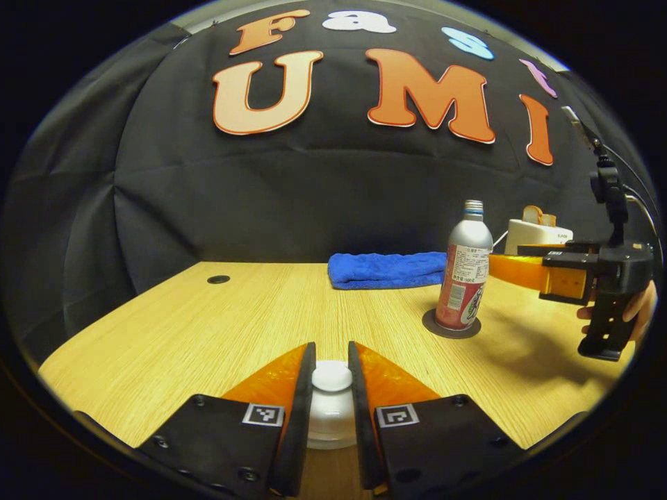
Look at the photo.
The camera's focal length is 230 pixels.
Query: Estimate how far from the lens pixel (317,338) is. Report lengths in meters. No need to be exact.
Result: Maybe 0.28 m.
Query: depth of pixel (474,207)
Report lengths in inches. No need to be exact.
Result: Maybe 9 in.
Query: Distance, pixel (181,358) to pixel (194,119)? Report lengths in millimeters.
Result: Roughly 670 mm.
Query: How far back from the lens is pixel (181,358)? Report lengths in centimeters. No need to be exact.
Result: Close to 20 cm.
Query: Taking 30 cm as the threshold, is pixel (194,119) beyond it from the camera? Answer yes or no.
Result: Yes
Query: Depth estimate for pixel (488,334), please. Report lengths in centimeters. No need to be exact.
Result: I'd estimate 24 cm.
